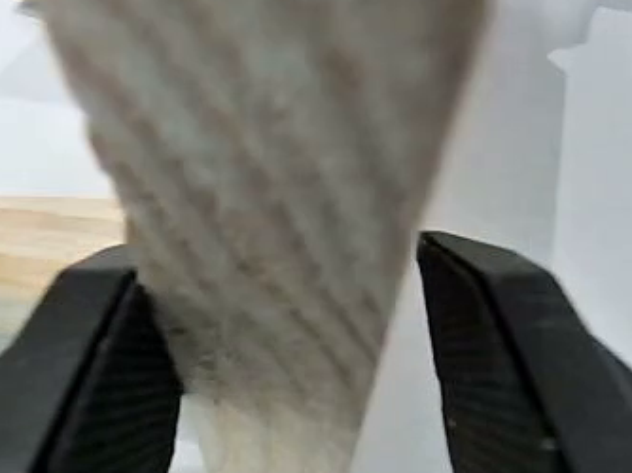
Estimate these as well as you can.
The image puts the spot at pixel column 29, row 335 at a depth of 6cm.
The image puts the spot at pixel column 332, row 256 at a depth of 6cm.
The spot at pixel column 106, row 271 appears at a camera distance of 7cm.
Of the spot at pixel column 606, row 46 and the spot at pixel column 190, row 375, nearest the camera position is the spot at pixel column 190, row 375.
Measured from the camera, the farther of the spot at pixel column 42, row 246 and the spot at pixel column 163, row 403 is the spot at pixel column 42, row 246.
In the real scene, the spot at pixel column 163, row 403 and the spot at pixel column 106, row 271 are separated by 2cm, point to point.
